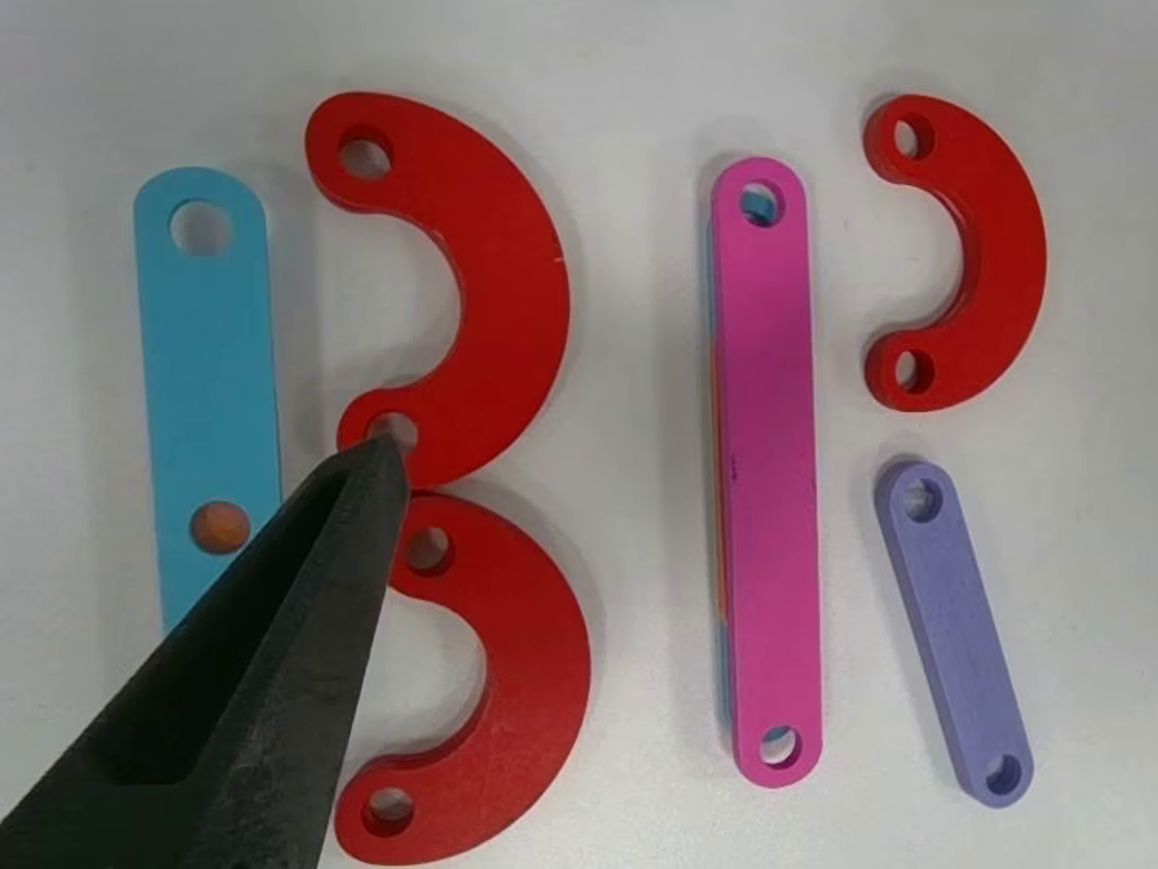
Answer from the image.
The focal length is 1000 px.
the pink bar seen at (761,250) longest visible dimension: 5.2 in
